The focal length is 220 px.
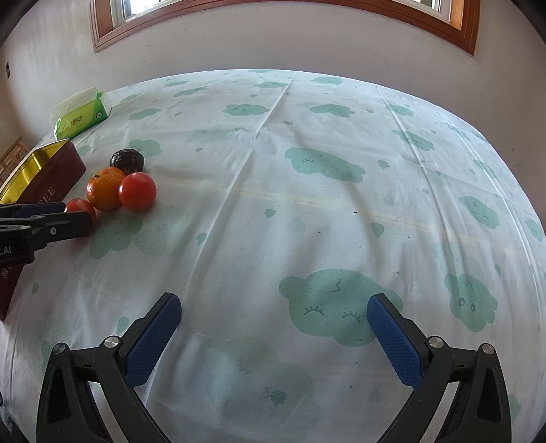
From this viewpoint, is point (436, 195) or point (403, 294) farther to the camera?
point (436, 195)

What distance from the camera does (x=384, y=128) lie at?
9.77 inches

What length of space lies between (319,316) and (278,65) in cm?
74.7

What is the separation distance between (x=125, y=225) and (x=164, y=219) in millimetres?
36

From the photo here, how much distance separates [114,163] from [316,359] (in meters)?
0.22

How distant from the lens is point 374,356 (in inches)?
3.56

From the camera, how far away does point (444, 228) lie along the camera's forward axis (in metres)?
0.14

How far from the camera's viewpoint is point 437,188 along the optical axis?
0.574 feet

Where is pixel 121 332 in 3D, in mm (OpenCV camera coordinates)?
(-90, 65, 94)

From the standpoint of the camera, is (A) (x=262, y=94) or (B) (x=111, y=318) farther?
(A) (x=262, y=94)

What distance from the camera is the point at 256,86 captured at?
342 millimetres

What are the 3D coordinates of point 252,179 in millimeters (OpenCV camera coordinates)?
(-17, -34, 174)

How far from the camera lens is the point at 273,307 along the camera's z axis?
110 millimetres

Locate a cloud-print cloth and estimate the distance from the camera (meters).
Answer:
[308, 203], 0.157 meters

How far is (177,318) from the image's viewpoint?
10.1 centimetres

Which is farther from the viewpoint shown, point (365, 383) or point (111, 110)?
point (111, 110)

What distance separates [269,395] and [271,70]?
22.19 inches

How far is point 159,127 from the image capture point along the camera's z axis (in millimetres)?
250
